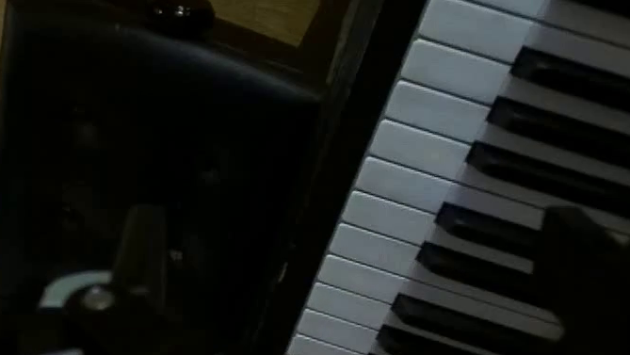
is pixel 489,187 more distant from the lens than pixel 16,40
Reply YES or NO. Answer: NO
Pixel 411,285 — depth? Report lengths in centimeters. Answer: ~42.4 centimetres
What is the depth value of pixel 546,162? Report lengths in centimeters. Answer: ~37.3 centimetres
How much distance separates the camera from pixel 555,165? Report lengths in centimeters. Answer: ~37.4 centimetres
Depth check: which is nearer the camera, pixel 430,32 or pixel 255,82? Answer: Pixel 430,32
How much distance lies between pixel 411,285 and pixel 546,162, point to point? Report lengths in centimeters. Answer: ~10.7 centimetres
